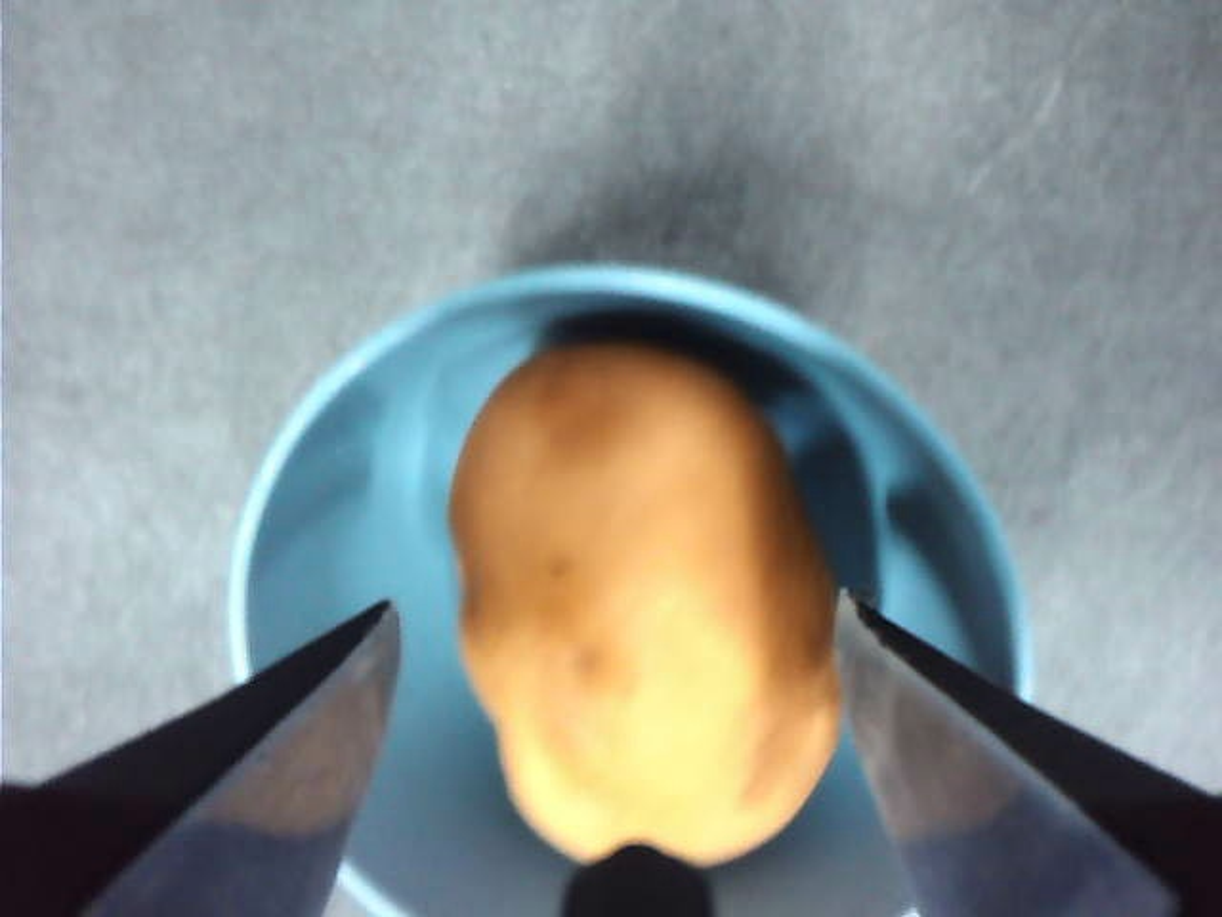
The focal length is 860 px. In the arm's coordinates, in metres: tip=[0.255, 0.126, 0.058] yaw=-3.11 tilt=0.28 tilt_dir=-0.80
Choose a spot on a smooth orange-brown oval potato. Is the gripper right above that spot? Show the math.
Smooth orange-brown oval potato: pixel (652, 593)
Spot straight below the gripper: (625, 621)
Gap right in the image ≈ 0.005 m
Gap up in the image ≈ 0.006 m
Image right, in the arm's axes = (cos(yaw), sin(yaw)) = (cos(-3.11), sin(-3.11)) = (-1.000, -0.032)
Image up, in the arm's axes = (-sin(yaw), cos(yaw)) = (0.032, -1.000)
Move = gap right * image right + gap up * image up = 0.005 * (-1.000, -0.032) + 0.006 * (0.032, -1.000) = (-0.005, -0.006) m
Target = tip + move = (0.255, 0.126) + (-0.005, -0.006) = (0.250, 0.120) m
Length of the move = sqrt((-0.005)^2 + (-0.006)^2) = 0.008 m
Lined up (within 0.02 m)? 0.008 < 0.02, so yes
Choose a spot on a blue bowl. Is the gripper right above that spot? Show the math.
Blue bowl: pixel (340, 533)
Spot straight below the gripper: (625, 621)
Gap right in the image ≈ -0.056 m
Gap up in the image ≈ 0.006 m
Image right, in the arm's axes = (cos(yaw), sin(yaw)) = (cos(-3.11), sin(-3.11)) = (-1.000, -0.032)
Image up, in the arm's axes = (-sin(yaw), cos(yaw)) = (0.032, -1.000)
Move = gap right * image right + gap up * image up = -0.056 * (-1.000, -0.032) + 0.006 * (0.032, -1.000) = (0.056, -0.004) m
Target = tip + move = (0.255, 0.126) + (0.056, -0.004) = (0.311, 0.122) m
Length of the move = sqrt(0.056^2 + (-0.004)^2) = 0.056 m
Lined up (within 0.02 m)? 0.056 >= 0.02, so no
